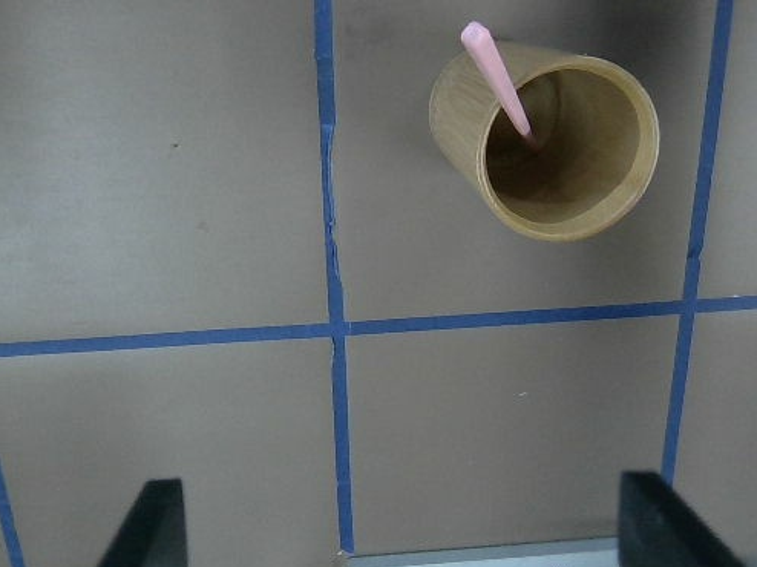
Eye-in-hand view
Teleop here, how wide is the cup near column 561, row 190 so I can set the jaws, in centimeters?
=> 8.0
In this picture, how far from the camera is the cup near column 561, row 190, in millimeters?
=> 365
